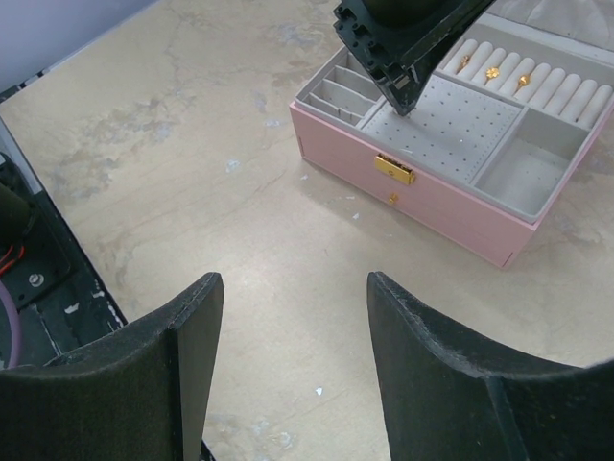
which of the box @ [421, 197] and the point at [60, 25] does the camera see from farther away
point at [60, 25]
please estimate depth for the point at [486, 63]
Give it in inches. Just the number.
15.1
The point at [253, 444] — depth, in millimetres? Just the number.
325
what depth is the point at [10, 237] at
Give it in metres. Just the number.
0.417
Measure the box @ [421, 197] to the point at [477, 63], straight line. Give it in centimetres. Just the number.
14.1
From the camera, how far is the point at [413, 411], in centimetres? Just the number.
9.0
